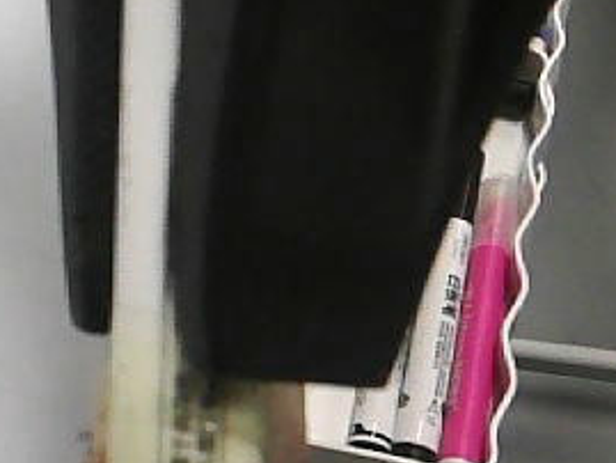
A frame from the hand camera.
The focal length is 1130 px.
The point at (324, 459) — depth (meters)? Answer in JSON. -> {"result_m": 0.407}
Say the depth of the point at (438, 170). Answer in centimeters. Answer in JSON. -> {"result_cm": 9.9}
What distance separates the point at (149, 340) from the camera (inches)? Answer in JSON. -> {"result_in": 4.1}
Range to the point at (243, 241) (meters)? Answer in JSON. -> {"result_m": 0.099}
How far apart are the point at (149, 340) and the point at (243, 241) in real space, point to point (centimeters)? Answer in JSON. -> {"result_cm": 1.4}
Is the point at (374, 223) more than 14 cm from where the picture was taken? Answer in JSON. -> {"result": false}
